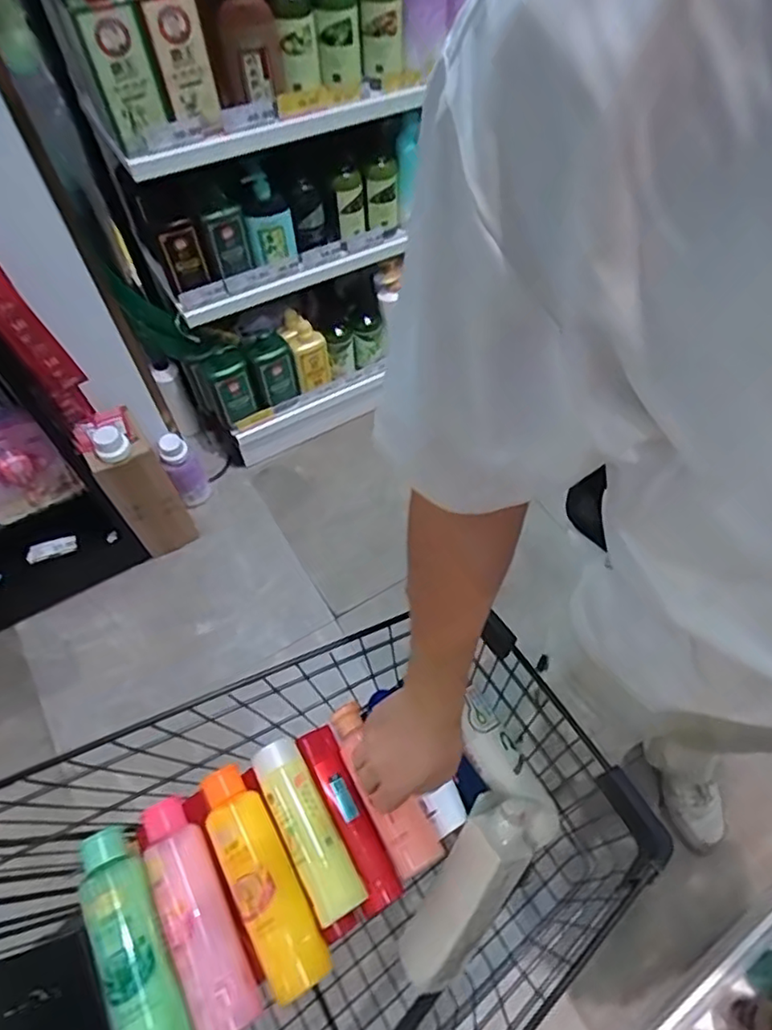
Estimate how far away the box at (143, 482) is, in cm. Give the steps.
Edge pixels: (95, 414), (183, 547)
Physical span ≈ 35.4 cm
Span in the image = sqrt((183 - 95)^2 + (547 - 414)^2) = 159 px
Focal length ≈ 600 px
Distance = focal length * physical span / span in the image = 600 * 35.4 / 159 = 133.6 cm
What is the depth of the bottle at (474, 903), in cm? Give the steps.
Edge pixels: (523, 801), (416, 989)
Physical span ≈ 23.5 cm
Span in the image = sqrt((523 - 416)^2 + (989 - 801)^2) = 216 px
Distance = focal length * physical span / span in the image = 600 * 23.5 / 216 = 65.3 cm
